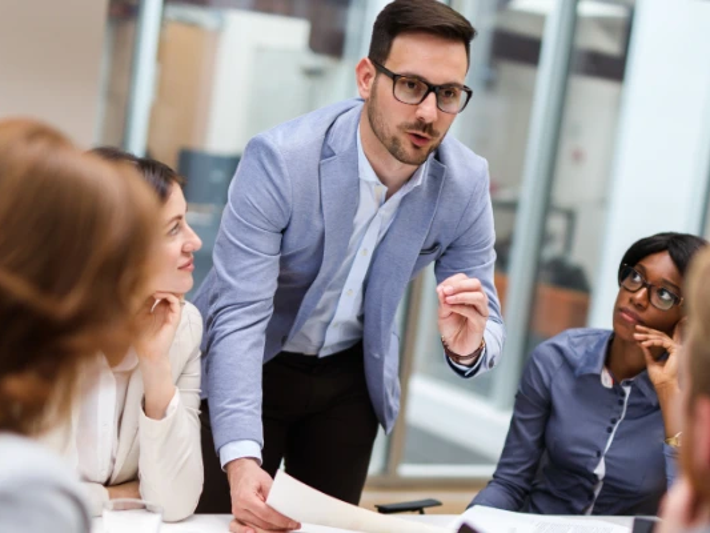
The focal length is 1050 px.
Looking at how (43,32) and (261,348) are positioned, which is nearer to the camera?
(261,348)

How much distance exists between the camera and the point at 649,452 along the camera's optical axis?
2776 millimetres

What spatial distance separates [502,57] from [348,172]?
8.95 feet

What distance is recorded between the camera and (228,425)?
90.8 inches

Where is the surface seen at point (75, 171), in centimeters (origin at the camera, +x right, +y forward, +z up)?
(-30, 115, 10)

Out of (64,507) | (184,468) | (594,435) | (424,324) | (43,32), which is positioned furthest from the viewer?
(424,324)

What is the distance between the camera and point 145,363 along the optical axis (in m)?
2.24

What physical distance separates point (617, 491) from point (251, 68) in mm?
2484

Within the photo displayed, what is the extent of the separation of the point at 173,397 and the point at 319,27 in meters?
2.60

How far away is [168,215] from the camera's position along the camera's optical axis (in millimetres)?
2456

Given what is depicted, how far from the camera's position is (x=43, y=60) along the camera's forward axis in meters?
3.62

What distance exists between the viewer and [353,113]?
107 inches

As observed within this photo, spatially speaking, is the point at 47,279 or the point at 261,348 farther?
the point at 261,348

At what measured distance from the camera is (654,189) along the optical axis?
5.54m

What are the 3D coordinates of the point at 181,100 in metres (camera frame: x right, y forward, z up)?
(-0.70, 4.31, 0.67)

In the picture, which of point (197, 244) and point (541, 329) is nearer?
point (197, 244)

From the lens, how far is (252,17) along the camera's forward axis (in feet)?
14.4

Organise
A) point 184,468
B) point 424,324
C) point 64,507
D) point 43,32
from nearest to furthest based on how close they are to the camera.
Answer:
point 64,507 < point 184,468 < point 43,32 < point 424,324

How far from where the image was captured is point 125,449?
232cm

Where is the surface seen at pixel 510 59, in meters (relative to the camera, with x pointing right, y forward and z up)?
(0.76, 5.11, 1.01)

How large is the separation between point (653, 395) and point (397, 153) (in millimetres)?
989

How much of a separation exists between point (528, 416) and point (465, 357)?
0.44 meters

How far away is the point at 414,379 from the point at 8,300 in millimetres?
4638
